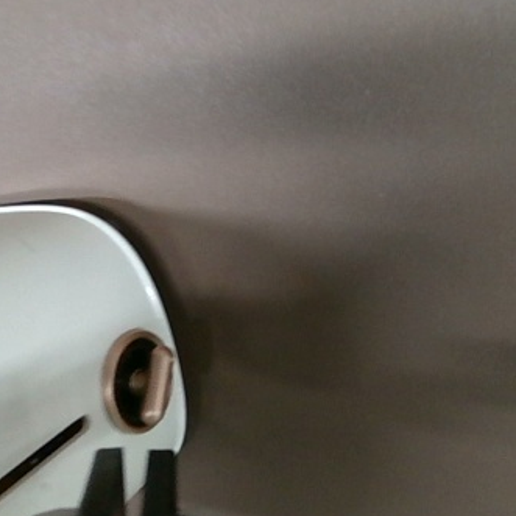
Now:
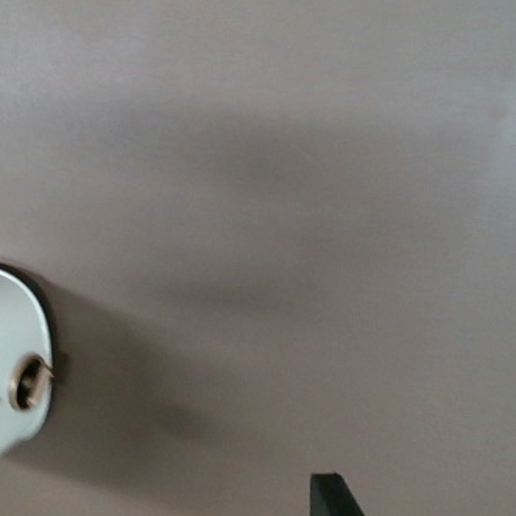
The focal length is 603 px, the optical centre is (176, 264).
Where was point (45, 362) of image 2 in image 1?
[163, 342]
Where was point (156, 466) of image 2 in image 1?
[397, 490]
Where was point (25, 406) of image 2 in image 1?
[140, 423]
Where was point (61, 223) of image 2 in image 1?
[135, 101]
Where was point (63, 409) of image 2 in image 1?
[213, 411]
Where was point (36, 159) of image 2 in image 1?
[69, 4]
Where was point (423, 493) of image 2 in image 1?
out of view
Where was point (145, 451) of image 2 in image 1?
[371, 465]
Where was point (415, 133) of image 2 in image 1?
out of view
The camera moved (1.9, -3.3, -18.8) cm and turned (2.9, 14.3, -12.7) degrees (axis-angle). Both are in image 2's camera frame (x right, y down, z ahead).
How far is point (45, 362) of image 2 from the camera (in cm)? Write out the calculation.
Match in image 1: (163, 342)
Lens distortion: small
Corrected for the turn = (163, 342) rotated by (-2.9, -14.3, 12.7) degrees = (-13, 355)
Shift in x = -13 − 45 = -58 px
Pixels from centre = -13 − 176 = -189 px
Depth = (focal length × move right − pixels from centre × move ahead) / shift = (603 × 1.9 − (-189) × (-18.8)) / (-58) = (1145.7 − 3553.2) / (-58) = -2407.5 / (-58) = 41.5 cm
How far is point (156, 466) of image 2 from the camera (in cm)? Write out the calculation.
Match in image 1: (397, 490)
Lens distortion: small
Corrected for the turn = (397, 490) rotated by (-2.9, -14.3, 12.7) degrees = (186, 540)
Shift in y = 540 − 466 = 74 px
Pixels from centre = 540 − 264 = 276 px
Depth = (focal length × move down − pixels from centre × move ahead) / shift = (603 × (-3.3) − 276 × (-18.8)) / 74 = (-1989.9 − (-5188.8)) / 74 = 3198.9 / 74 = 43.2 cm
